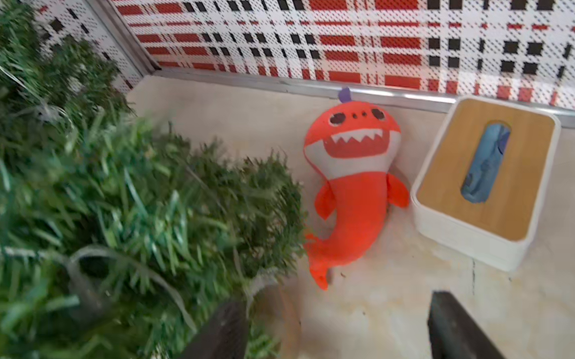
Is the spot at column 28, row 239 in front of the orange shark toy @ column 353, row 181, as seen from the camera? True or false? true
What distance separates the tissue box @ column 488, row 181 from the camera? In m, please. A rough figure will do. 0.35 m
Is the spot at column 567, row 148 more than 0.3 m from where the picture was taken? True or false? true
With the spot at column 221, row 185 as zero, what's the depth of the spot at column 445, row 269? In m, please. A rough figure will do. 0.14 m
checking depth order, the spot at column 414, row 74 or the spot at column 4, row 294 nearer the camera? the spot at column 4, row 294
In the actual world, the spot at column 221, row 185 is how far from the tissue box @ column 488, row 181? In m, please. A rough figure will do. 0.29 m
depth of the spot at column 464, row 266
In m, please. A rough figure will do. 0.37 m
